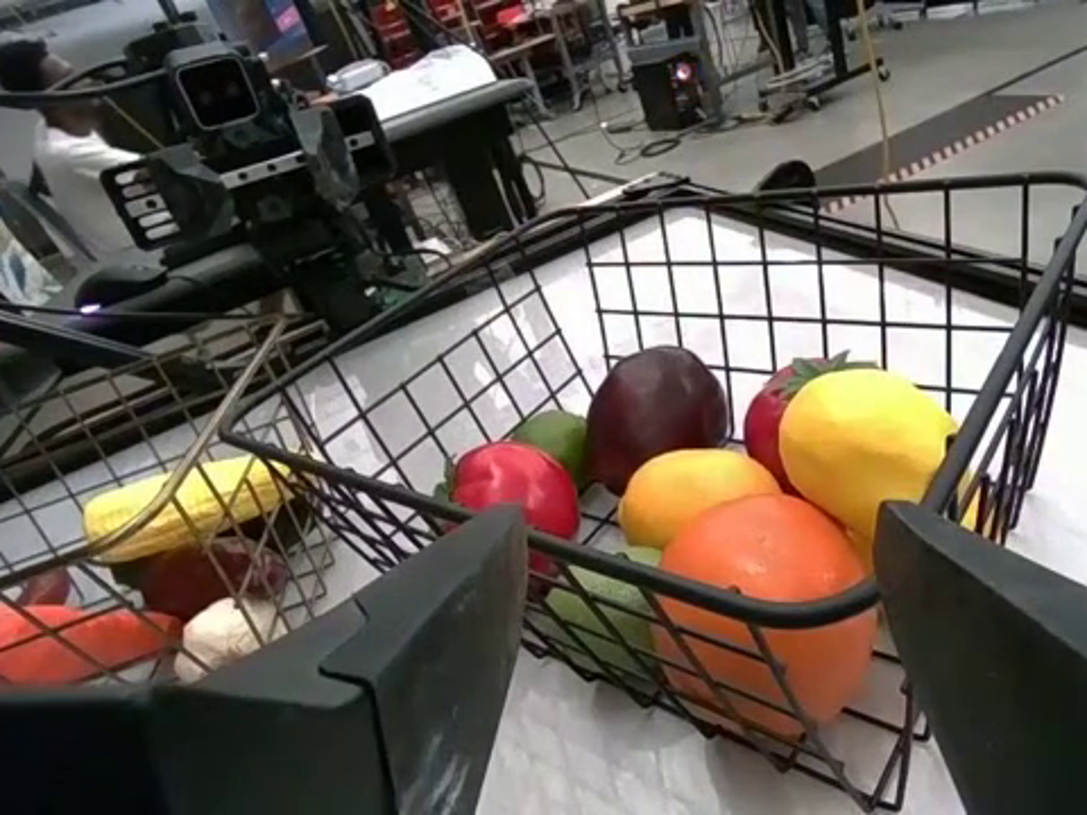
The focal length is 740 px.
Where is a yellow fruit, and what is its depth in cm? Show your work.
Position in the image: (687, 478)
Endpoints: (621, 521), (750, 459)
Size in the image = √((750 − 621)² + (521 − 459)²) = 143 px
Physical size ≈ 6.0 cm
Distance = focal length × physical size ÷ size in the image = 740 × 6.0 ÷ 143 = 31.0 cm
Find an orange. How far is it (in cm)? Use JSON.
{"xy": [764, 546], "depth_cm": 22.8}
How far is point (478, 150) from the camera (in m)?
1.210
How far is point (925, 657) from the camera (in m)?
0.092
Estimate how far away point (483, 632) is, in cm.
8.5
